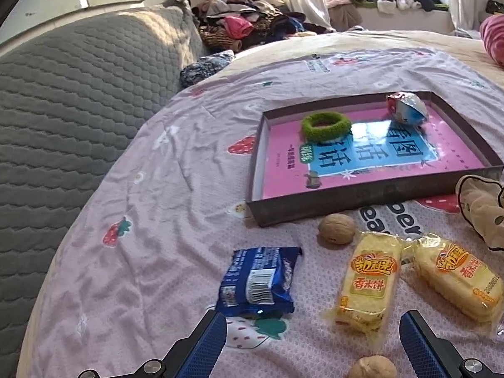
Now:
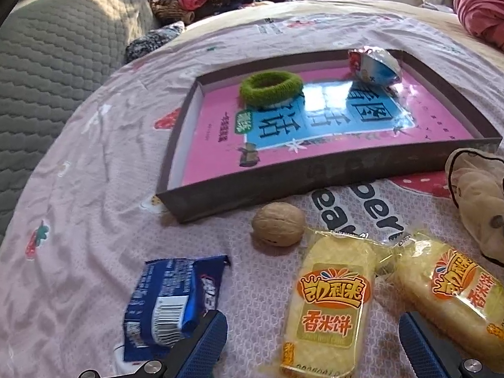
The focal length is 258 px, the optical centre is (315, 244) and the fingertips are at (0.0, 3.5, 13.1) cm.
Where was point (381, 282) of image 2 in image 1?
[406, 268]
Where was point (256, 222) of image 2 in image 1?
[321, 225]
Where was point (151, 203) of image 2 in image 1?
[235, 210]
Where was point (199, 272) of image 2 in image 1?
[282, 255]
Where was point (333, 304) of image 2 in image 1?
[373, 273]
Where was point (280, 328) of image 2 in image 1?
[336, 294]
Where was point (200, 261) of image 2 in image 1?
[283, 247]
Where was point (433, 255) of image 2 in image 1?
[439, 246]
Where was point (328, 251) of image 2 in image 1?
[370, 243]
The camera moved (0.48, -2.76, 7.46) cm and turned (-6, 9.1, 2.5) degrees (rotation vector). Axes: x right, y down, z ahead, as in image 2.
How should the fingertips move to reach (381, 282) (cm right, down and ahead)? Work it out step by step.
Match in image 1: (406, 268)
Lens distortion: small
Without the rotation = (406, 268) rotated by (6, -9.1, -2.5) degrees = (362, 237)
Disparity in y = 237 - 282 = -45 px
Pixels from centre = 237 - 244 = -7 px
Depth = (focal length × move down - pixels from centre × move ahead) / disparity = (258 × (-2.76) - (-7) × 7.46) / (-45) = (-712.08 - (-52.22)) / (-45) = -659.86 / (-45) = 14.7 cm
Right of the camera ≈ 3.9 cm
Down from the camera ≈ 2.3 cm
Offset = (right, down, depth) - fingertips = (3.9, 2.3, 14.7) - (0.0, 3.5, 13.1) = (3.9, -1.2, 1.6) cm
If I closed now, would that point be between the fingertips? no
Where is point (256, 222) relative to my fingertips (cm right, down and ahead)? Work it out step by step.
Match in image 1: (321, 225)
Lens distortion: small
Without the rotation = (321, 225) rotated by (6, -9.1, -2.5) degrees = (278, 198)
Disparity in y = 198 - 222 = -24 px
Pixels from centre = 198 - 244 = -46 px
Depth = (focal length × move down - pixels from centre × move ahead) / disparity = (258 × (-2.76) - (-46) × 7.46) / (-24) = (-712.08 - (-343.16)) / (-24) = -368.92 / (-24) = 15.4 cm
Right of the camera = (x - centre x) × depth / focal length = (256 - 315) × 15.4 / 258 = -3.5 cm
Down from the camera = (y - centre y) × depth / focal length = (222 - 244) × 15.4 / 258 = -1.3 cm
Offset = (right, down, depth) - fingertips = (-3.5, -1.3, 15.4) - (0.0, 3.5, 13.1) = (-3.5, -4.8, 2.3) cm
If I closed now, would that point be between the fingertips? no
